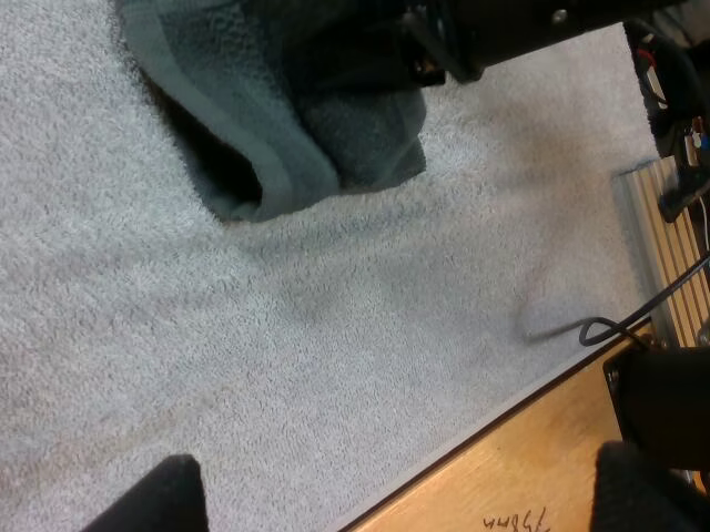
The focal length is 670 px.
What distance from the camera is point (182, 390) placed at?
322mm

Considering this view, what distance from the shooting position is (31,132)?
294 millimetres

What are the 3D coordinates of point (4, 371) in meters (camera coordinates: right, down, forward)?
(-0.148, 0.038, 0.277)

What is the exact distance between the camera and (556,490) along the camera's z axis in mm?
482

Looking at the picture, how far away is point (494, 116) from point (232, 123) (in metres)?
0.236

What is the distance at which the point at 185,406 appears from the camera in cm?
32.2

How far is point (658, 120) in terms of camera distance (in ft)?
2.092

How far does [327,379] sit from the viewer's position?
1.226 ft

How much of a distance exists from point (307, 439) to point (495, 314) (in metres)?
0.170

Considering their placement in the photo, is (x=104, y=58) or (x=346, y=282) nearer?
(x=104, y=58)

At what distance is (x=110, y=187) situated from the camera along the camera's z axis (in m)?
0.312

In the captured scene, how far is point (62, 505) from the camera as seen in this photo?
11.23 inches

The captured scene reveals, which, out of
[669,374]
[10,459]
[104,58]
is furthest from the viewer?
[669,374]

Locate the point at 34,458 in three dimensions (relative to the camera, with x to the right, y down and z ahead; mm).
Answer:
(-138, 74, 281)

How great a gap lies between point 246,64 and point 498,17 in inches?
4.49

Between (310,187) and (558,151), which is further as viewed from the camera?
(558,151)

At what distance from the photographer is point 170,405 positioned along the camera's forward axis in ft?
1.042

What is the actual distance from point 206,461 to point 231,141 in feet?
0.503

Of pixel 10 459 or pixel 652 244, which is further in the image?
pixel 652 244

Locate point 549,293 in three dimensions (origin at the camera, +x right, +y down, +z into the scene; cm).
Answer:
(13.4, 1.1, 50.5)

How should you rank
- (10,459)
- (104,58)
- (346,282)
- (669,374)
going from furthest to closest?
(669,374) → (346,282) → (104,58) → (10,459)

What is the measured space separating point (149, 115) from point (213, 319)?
103 mm

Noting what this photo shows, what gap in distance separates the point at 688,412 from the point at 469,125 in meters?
0.258
